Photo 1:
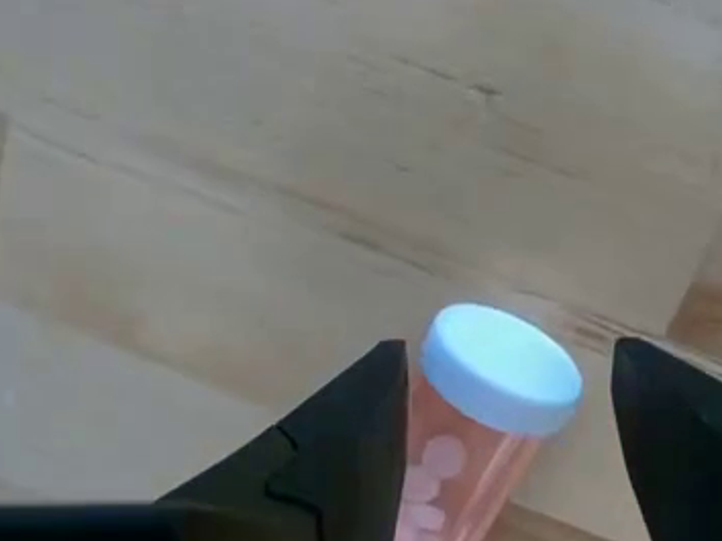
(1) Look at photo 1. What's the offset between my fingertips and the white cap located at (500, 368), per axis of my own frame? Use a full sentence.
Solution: The hand-frame displacement from the fingertips to the white cap located at (500, 368) is 3 mm left, 1 mm down and 0 mm forward.
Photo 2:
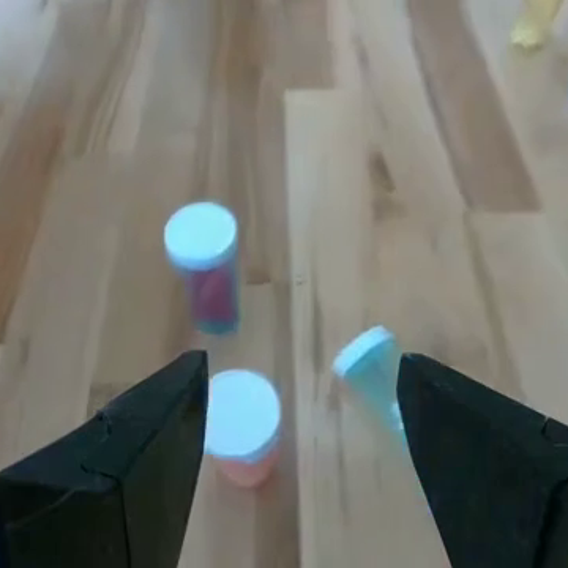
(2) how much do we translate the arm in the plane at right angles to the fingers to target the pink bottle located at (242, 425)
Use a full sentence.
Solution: For the TCP to aim directly at the pink bottle located at (242, 425), the required in-plane correction is 17 mm left and 33 mm down.
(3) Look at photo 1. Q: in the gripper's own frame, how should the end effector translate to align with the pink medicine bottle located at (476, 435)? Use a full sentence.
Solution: To center the pink medicine bottle located at (476, 435) on the tool axis, the gripper moves 7 mm left and 17 mm down.
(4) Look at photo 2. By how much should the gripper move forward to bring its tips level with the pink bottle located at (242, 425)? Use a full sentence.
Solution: Only counting the approach direction, the pink bottle located at (242, 425) is forward of the fingertip plane by 29 mm.
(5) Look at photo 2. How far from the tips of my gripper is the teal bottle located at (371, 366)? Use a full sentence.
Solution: The separation between the fingertips and the teal bottle located at (371, 366) measures 101 mm.
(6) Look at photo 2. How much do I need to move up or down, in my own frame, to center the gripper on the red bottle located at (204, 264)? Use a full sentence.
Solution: On the wrist cam picture, the red bottle located at (204, 264) is away from where the fingers aim, vertically, by 1 mm up.
